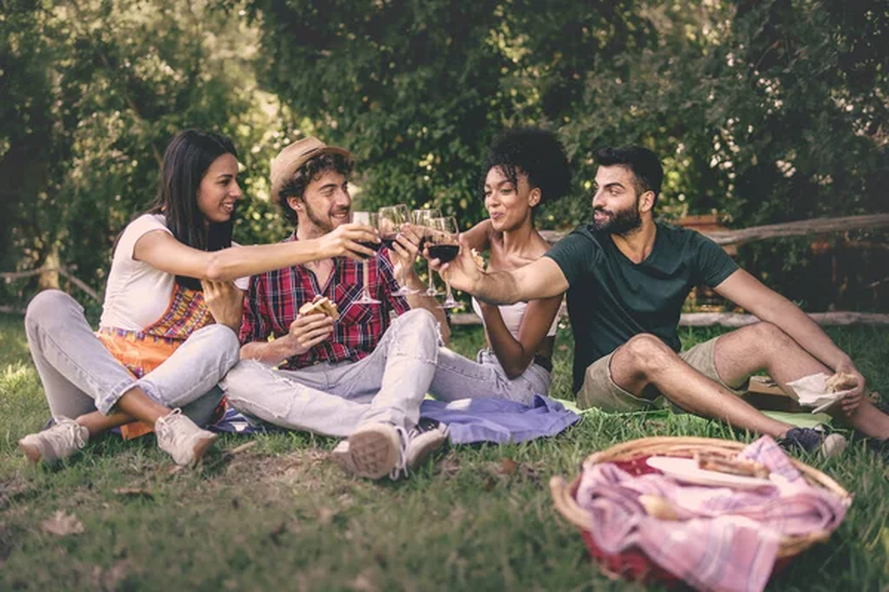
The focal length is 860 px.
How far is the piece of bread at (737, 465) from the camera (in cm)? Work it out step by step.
Endpoints: (694, 459), (769, 472)
Actual size ~ 23.7 cm
Size in the image = sqrt((769 - 694)**2 + (472 - 459)**2) = 76 px
Depth = focal length * actual size / size in the image = 860 * 23.7 / 76 = 268.2 cm
